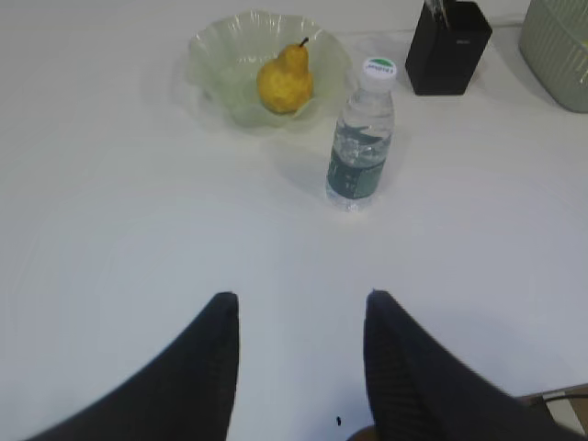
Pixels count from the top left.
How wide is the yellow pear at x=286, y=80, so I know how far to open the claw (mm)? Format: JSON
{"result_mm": 70}
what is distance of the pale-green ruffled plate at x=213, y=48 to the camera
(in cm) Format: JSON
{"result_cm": 60.2}
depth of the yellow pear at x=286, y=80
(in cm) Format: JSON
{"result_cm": 55.2}
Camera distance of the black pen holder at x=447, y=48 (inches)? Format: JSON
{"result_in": 22.7}
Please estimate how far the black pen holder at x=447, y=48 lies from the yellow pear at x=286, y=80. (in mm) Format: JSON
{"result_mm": 212}
